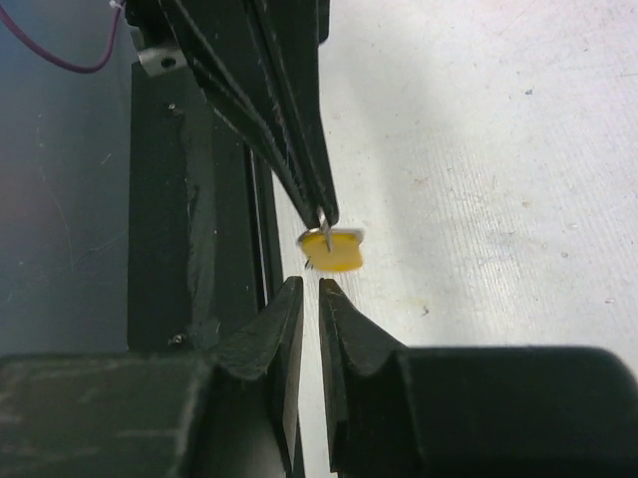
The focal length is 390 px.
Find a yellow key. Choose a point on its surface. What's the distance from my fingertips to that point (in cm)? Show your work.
Where the fingertips would meet: at (309, 287), depth ≈ 14.9 cm
Yellow key: at (344, 258), depth ≈ 14.3 cm
Ahead = object depth - fingertip depth = 14.3 - 14.9 = -0.6 cm
Right of the fingertips ≈ 1.3 cm
Down from the fingertips ≈ -1.1 cm
Total distance = √(ahead² + right² + down²) = √((-0.6)² + 1.3² + (-1.1)²) = 1.8 cm
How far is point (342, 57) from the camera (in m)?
0.369
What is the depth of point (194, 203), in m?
0.373
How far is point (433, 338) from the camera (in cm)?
27.7
